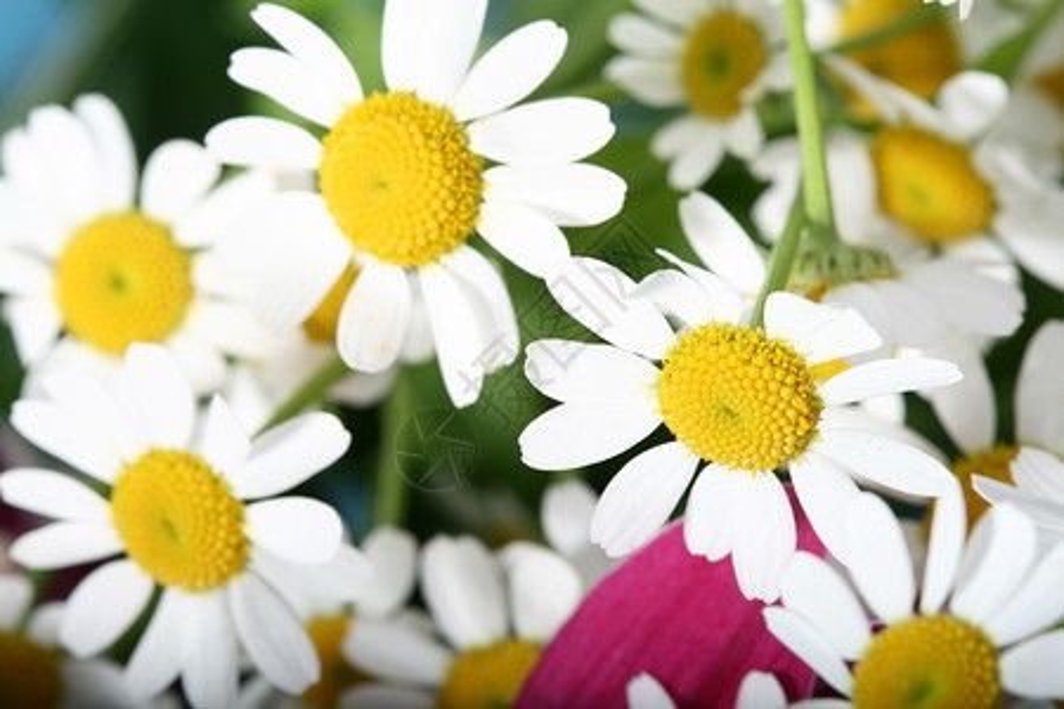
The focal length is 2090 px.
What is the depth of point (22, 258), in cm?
13.2
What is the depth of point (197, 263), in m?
0.127
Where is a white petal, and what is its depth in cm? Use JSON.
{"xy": [887, 379], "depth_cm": 9.7}
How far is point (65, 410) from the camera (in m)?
0.114
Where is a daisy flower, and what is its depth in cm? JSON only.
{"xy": [719, 414], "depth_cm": 10.1}
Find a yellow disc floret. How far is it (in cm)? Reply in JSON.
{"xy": [400, 178], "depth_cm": 10.6}
